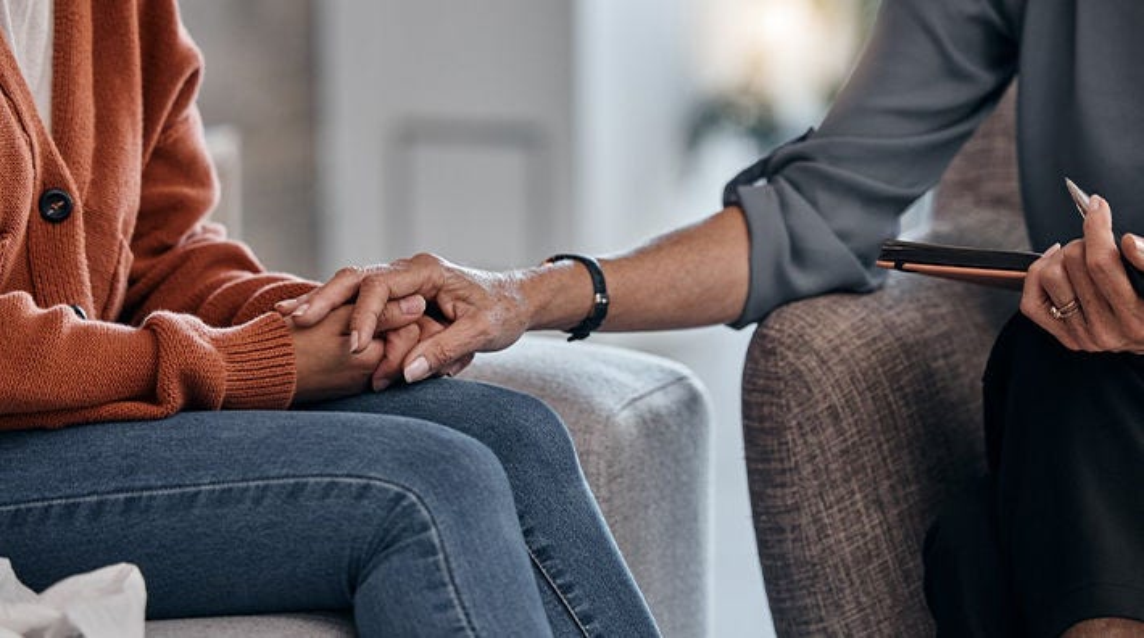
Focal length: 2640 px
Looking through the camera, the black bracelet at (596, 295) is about 7.6 ft away.
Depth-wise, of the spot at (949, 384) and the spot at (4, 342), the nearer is the spot at (4, 342).
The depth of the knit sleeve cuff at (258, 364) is 6.6 ft.
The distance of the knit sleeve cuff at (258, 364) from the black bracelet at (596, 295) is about 1.3 ft.
